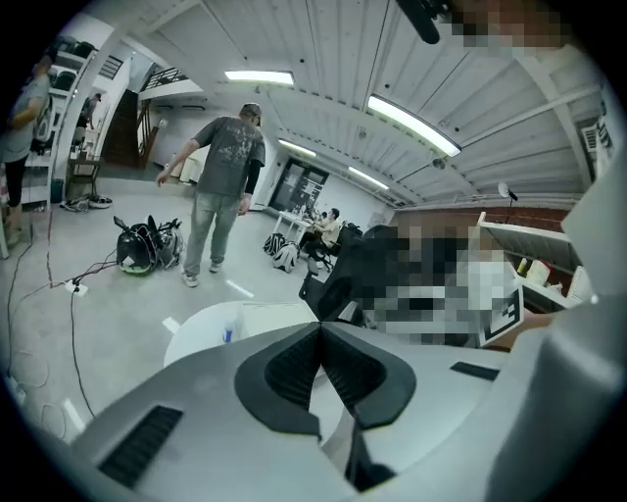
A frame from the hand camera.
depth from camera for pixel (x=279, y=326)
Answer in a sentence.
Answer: In camera coordinates, pixel (x=279, y=326) has a depth of 0.39 metres.
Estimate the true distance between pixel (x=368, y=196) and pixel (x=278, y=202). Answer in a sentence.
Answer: The real-world distance between pixel (x=368, y=196) and pixel (x=278, y=202) is approximately 3.03 metres.
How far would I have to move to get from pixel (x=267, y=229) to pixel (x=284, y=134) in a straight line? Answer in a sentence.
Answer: The distance from pixel (x=267, y=229) to pixel (x=284, y=134) is 2.92 metres.
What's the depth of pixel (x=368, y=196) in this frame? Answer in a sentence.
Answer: Pixel (x=368, y=196) appears at a camera distance of 4.52 metres.
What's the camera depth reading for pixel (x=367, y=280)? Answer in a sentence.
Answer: The scene depth at pixel (x=367, y=280) is 0.88 metres.
